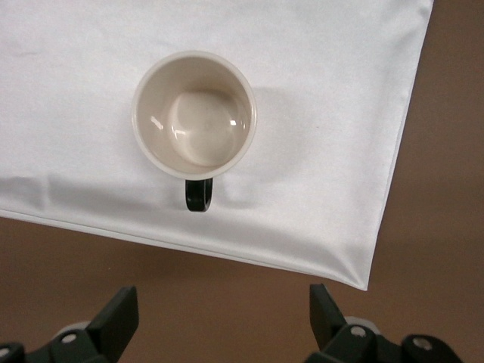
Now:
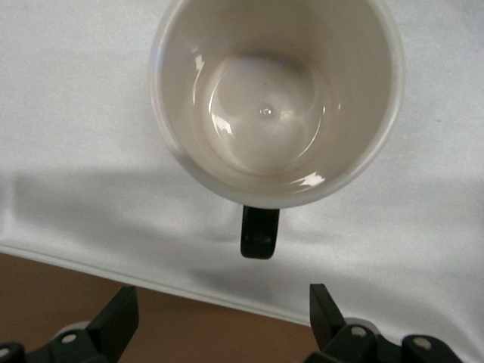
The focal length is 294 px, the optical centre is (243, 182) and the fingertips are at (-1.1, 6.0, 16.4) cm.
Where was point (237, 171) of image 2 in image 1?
[192, 164]
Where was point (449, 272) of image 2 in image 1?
[330, 223]
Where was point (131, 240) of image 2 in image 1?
[126, 211]
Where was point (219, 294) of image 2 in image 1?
[184, 243]
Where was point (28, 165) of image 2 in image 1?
[56, 166]
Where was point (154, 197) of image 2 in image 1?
[140, 183]
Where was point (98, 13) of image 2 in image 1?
[99, 67]
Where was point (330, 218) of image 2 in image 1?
[253, 192]
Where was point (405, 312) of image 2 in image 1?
[302, 249]
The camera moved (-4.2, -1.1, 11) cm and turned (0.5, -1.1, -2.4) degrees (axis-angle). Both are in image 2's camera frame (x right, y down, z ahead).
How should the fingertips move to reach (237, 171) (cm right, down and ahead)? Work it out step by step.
Match in image 1: (192, 164)
Lens distortion: small
Corrected for the turn = (192, 164) rotated by (-0.5, 1.1, 2.4) degrees = (199, 165)
Disparity in x = 199 - 237 = -38 px
Pixels from centre = 199 - 243 = -44 px
Depth = (focal length × move right - pixels from centre × move ahead) / disparity = (294 × (-4.2) - (-44) × 11) / (-38) = (-1234.8 - (-484)) / (-38) = -750.8 / (-38) = 19.8 cm
Right of the camera = (x - centre x) × depth / focal length = (237 - 243) × 19.8 / 294 = -0.4 cm
Down from the camera = (y - centre y) × depth / focal length = (171 - 182) × 19.8 / 294 = -0.7 cm
Offset = (right, down, depth) - fingertips = (-0.4, -0.7, 19.8) - (-1.1, 6.0, 16.4) = (0.7, -6.7, 3.4) cm
Between the fingers? no
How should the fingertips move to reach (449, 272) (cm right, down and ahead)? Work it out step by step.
Match in image 1: (330, 223)
Lens distortion: small
Corrected for the turn = (330, 223) rotated by (-0.5, 1.1, 2.4) degrees = (334, 230)
Disparity in x = 334 - 449 = -115 px
Pixels from centre = 334 - 243 = 91 px
Depth = (focal length × move right - pixels from centre × move ahead) / disparity = (294 × (-4.2) - 91 × 11) / (-115) = (-1234.8 - 1001) / (-115) = -2235.8 / (-115) = 19.4 cm
Right of the camera ≈ 13.8 cm
Down from the camera ≈ 6.0 cm
Offset = (right, down, depth) - fingertips = (13.8, 6.0, 19.4) - (-1.1, 6.0, 16.4) = (14.9, 0.0, 3.0) cm
Between the fingers? no
